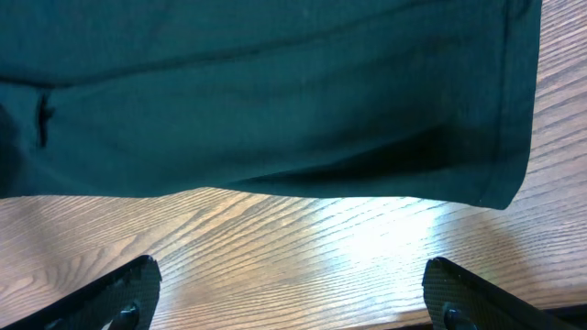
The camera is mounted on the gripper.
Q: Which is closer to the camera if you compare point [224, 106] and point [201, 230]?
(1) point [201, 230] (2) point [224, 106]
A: (2)
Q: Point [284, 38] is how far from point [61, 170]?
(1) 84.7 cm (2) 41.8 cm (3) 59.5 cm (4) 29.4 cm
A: (4)
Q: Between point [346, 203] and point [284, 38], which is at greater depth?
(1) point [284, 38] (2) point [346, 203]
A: (2)
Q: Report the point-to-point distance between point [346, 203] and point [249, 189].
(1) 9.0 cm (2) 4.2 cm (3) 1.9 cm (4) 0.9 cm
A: (1)
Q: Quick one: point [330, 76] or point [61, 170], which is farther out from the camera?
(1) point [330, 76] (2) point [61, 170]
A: (2)
